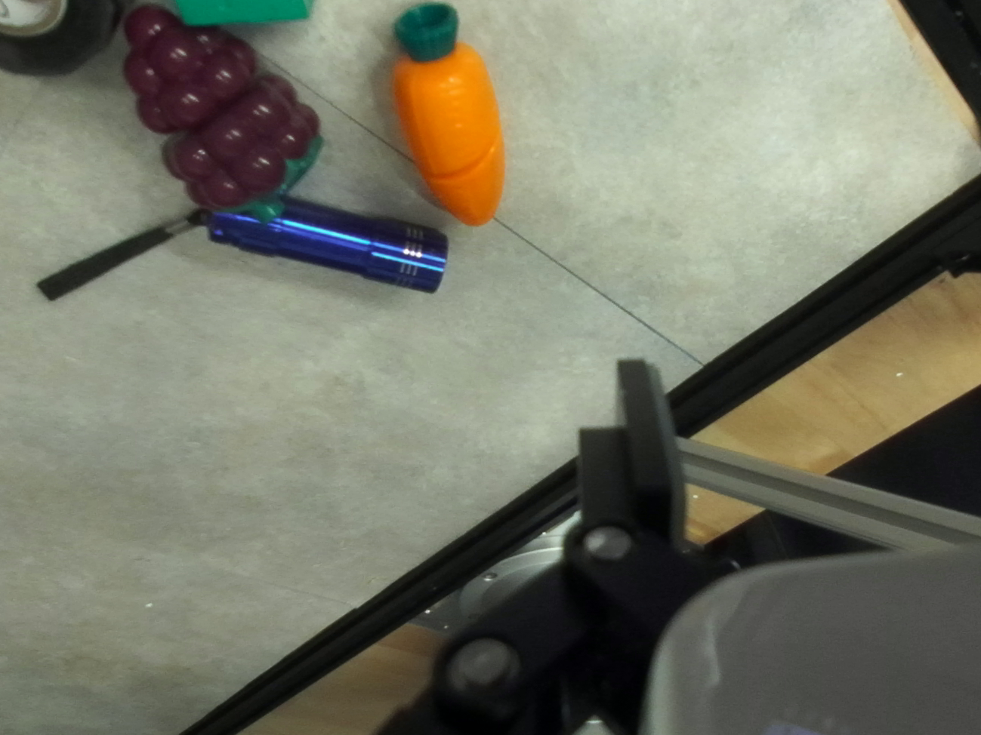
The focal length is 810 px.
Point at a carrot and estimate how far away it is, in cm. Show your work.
Location: (454, 133)
Endpoints: (421, 4), (476, 225)
Span in pixels = √((476 - 421)² + (225 - 4)²) = 228 px
Real span ≈ 7.9 cm
Depth = focal length · real span / span in pixels = 810 · 7.9 / 228 = 28.1 cm
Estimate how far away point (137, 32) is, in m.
0.24
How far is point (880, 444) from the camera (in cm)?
55.4
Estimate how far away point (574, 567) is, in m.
0.10
